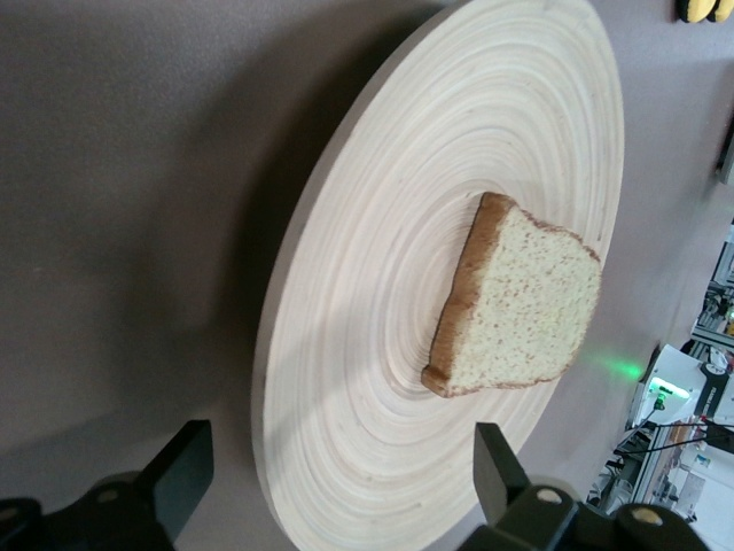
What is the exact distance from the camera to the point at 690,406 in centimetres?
102.8

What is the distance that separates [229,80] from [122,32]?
0.03 metres

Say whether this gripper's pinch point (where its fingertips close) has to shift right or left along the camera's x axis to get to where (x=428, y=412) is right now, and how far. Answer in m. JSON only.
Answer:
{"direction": "right", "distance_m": 0.046}

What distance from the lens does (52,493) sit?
0.14 meters

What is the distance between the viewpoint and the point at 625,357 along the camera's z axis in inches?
31.77

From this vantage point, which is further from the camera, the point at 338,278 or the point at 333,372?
the point at 333,372

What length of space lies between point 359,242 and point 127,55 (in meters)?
0.10

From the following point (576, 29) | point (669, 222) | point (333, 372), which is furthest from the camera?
point (669, 222)

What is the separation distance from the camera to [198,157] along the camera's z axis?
0.14 metres

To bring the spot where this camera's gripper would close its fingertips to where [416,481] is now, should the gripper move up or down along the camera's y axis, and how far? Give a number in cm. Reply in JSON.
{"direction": "down", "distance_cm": 6.1}

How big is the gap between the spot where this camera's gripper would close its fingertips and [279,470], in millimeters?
26

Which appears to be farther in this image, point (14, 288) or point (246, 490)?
point (246, 490)

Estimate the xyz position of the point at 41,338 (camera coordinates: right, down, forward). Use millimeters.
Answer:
(-94, 17, 126)

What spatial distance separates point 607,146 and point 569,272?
0.295 ft

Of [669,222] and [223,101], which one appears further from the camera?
[669,222]

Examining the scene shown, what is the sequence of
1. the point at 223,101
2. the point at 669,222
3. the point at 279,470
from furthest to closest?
the point at 669,222 → the point at 279,470 → the point at 223,101

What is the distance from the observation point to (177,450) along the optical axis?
130 mm

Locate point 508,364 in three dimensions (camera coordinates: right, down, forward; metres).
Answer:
(0.090, 0.055, 0.289)

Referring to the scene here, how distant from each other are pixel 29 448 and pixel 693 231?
1.15 meters

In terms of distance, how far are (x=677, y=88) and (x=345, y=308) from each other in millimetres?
563

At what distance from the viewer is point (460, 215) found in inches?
9.53

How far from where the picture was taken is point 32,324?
0.405ft

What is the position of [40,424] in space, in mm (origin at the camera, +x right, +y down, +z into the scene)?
(-99, 43, 133)

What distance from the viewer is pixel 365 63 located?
182 millimetres

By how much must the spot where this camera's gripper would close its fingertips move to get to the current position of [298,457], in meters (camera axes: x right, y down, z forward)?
(-0.019, 0.010, 0.016)

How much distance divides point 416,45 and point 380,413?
0.572 feet

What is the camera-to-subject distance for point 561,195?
30.2 centimetres
